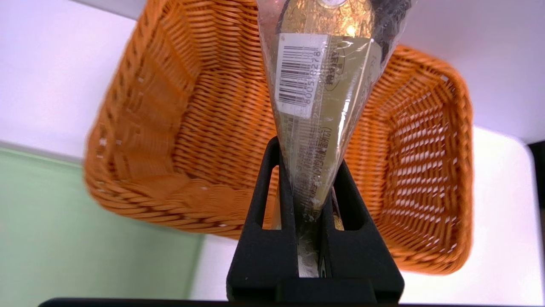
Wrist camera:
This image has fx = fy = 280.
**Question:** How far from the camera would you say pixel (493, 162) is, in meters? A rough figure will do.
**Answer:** 0.36

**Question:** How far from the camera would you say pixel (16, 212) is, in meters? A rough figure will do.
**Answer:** 0.23

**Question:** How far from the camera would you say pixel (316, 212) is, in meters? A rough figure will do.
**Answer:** 0.09

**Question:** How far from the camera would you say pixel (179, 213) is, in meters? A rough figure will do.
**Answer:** 0.18

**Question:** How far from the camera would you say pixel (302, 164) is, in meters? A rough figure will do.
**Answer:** 0.08

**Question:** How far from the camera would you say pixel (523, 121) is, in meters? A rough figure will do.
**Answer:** 0.35

